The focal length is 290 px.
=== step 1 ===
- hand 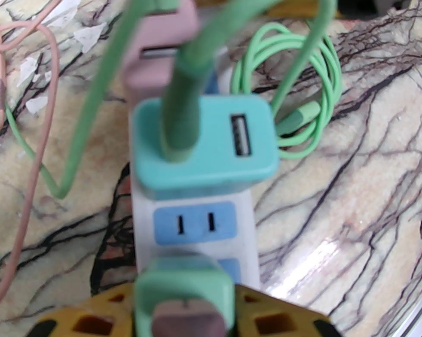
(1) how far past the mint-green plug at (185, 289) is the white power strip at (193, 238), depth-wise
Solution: approximately 0.027 metres
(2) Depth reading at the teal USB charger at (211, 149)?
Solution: approximately 0.077 metres
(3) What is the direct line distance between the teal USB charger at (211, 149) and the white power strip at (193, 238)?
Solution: approximately 0.033 metres
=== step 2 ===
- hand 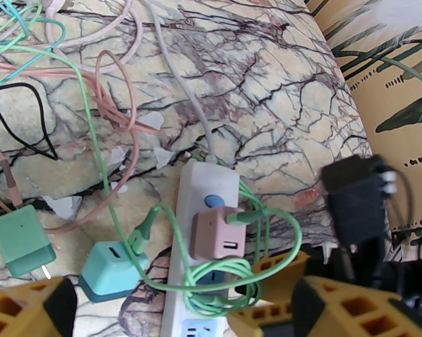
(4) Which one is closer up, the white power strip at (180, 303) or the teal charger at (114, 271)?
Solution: the teal charger
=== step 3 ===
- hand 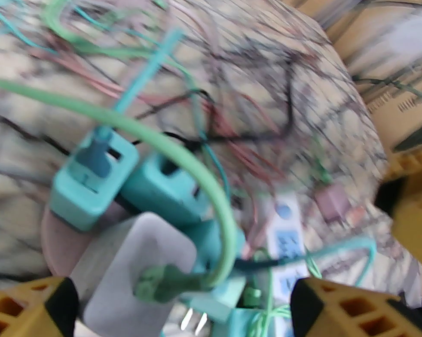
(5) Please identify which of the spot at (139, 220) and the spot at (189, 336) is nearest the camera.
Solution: the spot at (139, 220)
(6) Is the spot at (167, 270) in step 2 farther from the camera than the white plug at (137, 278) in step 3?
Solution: yes
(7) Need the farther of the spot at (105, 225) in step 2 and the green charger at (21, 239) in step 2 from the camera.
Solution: the spot at (105, 225) in step 2
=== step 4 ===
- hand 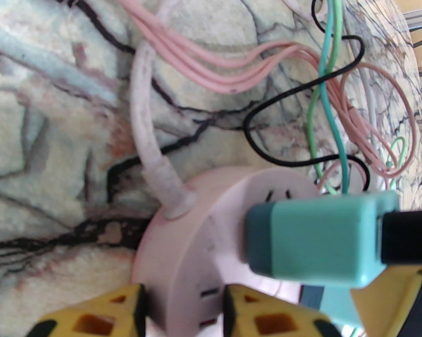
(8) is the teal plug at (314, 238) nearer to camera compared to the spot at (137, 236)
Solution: yes
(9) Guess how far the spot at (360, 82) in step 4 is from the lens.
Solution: approximately 0.236 metres
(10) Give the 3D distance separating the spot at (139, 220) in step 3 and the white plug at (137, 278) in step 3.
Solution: approximately 0.023 metres
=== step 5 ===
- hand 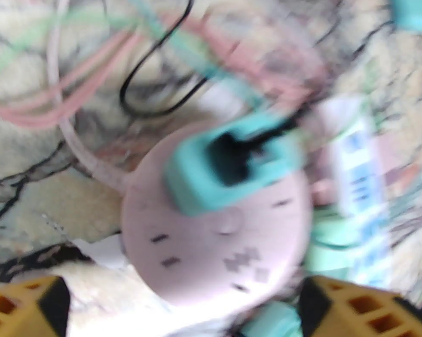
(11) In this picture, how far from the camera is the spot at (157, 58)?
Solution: approximately 0.166 metres
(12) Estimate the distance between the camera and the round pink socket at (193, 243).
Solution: approximately 0.134 metres
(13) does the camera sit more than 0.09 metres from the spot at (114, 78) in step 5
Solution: yes
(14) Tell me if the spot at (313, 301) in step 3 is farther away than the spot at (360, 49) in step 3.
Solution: no
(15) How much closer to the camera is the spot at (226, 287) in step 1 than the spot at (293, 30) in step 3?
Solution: 0.465 metres
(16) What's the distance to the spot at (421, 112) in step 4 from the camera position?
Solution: approximately 0.491 metres
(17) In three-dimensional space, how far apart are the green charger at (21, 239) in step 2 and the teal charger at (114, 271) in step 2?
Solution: approximately 0.071 metres
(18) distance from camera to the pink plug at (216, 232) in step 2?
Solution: approximately 0.200 metres
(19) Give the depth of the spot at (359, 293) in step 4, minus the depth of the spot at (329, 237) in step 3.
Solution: -0.243 metres
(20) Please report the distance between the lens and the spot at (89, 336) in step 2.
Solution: approximately 0.194 metres
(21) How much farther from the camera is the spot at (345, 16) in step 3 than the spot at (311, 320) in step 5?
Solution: 0.601 metres
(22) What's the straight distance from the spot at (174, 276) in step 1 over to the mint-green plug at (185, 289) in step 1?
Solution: approximately 0.005 metres
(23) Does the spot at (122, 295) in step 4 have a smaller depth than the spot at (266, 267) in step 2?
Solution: yes
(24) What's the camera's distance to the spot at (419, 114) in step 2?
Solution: approximately 0.508 metres
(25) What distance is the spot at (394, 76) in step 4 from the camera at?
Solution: approximately 0.331 metres
